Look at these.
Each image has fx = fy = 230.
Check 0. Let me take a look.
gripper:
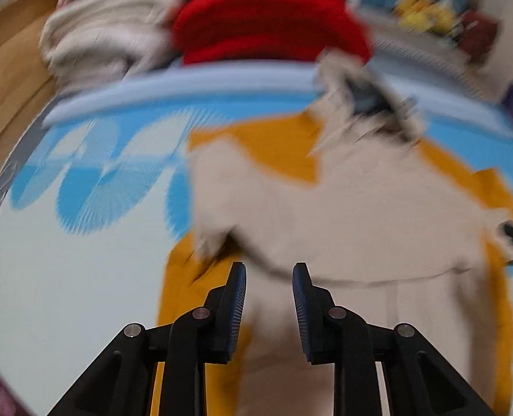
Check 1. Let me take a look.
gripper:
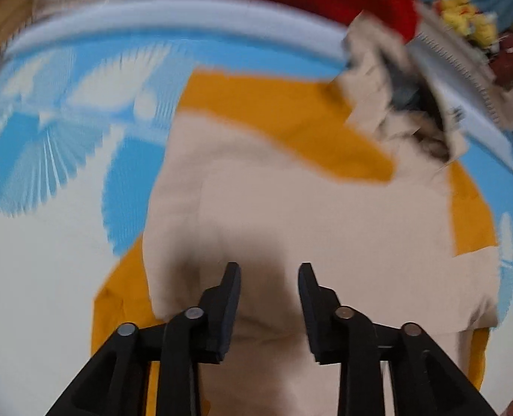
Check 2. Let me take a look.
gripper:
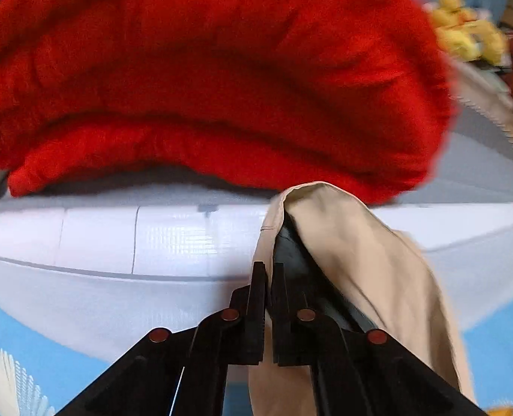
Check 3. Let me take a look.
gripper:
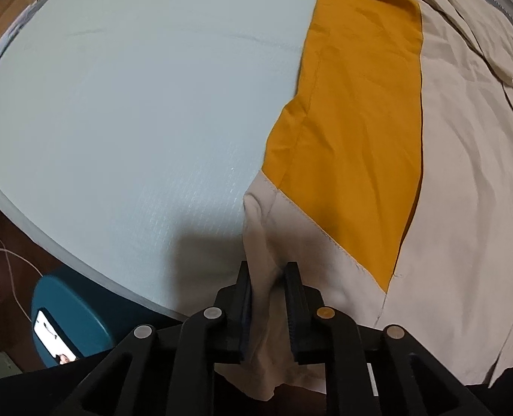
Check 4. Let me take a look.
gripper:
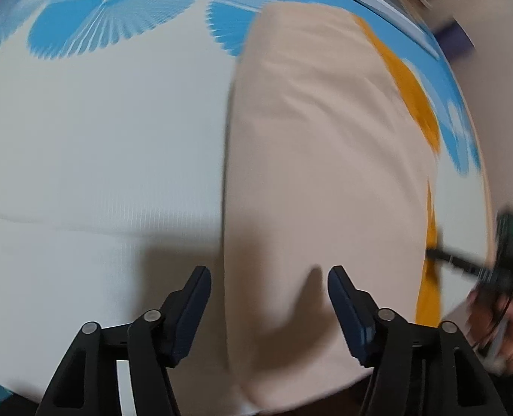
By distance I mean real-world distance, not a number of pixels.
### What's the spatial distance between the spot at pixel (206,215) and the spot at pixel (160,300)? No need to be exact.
8cm

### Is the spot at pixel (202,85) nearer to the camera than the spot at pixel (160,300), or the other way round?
the spot at pixel (160,300)

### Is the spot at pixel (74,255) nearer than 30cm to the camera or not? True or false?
true

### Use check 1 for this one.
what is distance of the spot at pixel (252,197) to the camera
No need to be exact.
20cm

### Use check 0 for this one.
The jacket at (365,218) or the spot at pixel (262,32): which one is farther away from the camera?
the spot at pixel (262,32)

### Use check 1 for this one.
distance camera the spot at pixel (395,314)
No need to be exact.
20cm

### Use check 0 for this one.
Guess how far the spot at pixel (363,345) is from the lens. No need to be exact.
6cm

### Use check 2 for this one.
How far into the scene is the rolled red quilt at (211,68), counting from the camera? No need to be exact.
11cm

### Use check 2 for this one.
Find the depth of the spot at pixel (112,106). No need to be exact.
14cm

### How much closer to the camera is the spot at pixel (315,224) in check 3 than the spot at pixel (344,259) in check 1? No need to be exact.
10cm

